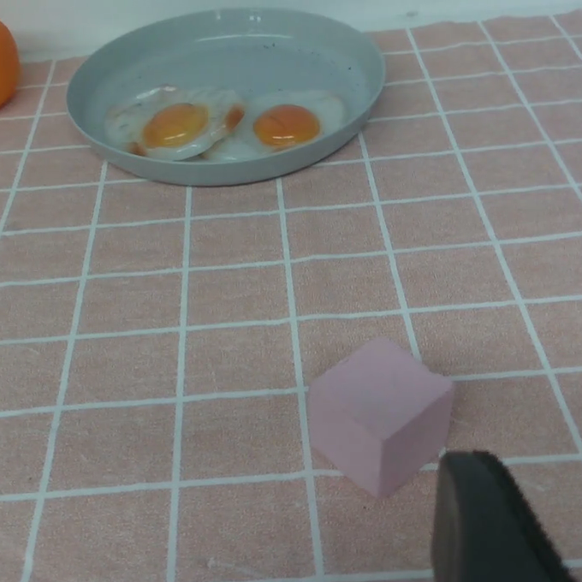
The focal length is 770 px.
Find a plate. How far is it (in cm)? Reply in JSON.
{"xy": [258, 52], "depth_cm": 50.3}
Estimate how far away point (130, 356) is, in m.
0.321
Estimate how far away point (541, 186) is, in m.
0.381
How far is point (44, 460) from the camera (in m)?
0.287
